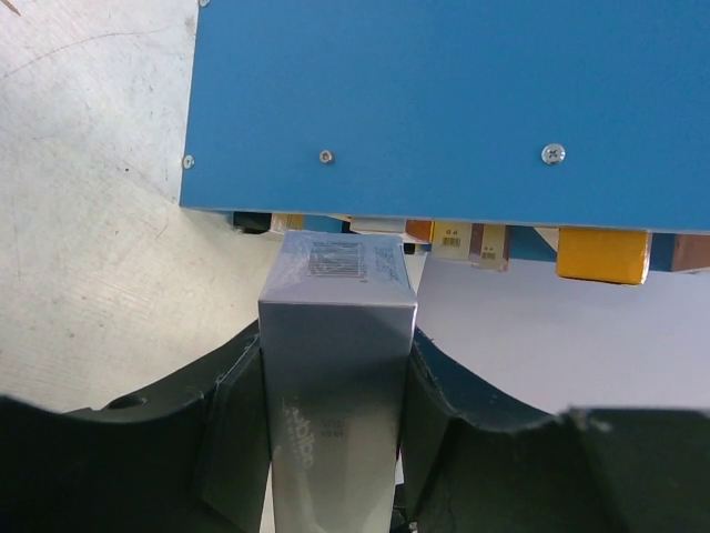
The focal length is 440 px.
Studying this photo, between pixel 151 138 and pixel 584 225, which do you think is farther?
pixel 151 138

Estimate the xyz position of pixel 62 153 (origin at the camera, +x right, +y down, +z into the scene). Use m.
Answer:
(-0.179, -0.073, 0.266)

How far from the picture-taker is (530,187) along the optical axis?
222 mm

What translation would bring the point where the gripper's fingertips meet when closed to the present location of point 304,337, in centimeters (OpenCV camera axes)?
(-0.7, -0.1, -4.3)

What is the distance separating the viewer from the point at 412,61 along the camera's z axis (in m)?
0.26

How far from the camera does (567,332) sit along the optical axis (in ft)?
2.52

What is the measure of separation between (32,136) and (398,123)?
21.4 centimetres

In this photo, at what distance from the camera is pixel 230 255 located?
40.2 centimetres

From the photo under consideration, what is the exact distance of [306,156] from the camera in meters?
0.29

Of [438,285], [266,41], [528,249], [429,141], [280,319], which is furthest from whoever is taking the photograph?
[438,285]

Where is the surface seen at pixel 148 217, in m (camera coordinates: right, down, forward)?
(-0.152, -0.040, 0.323)

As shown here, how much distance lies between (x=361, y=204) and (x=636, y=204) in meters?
0.14

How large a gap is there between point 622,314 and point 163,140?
76.1cm

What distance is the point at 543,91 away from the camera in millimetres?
220

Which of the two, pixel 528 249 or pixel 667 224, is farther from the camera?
pixel 528 249

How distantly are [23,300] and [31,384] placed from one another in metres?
0.05

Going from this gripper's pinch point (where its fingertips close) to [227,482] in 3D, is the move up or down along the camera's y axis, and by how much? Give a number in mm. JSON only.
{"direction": "down", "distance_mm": 21}

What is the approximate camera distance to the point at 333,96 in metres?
0.28

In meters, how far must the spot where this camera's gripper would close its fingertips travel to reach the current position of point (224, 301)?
0.28

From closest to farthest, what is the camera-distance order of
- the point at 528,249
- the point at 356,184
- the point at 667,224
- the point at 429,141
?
the point at 667,224 < the point at 429,141 < the point at 356,184 < the point at 528,249

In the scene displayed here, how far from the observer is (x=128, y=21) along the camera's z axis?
293 millimetres

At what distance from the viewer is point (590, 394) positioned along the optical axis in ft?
2.35

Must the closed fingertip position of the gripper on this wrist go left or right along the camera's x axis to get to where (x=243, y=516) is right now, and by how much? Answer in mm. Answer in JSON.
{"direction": "left", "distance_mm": 18}

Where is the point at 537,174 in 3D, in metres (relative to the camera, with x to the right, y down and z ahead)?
(0.094, -0.049, 0.220)

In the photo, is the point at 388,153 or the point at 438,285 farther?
the point at 438,285

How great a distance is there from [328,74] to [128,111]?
0.469 feet

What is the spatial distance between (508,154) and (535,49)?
0.06 meters
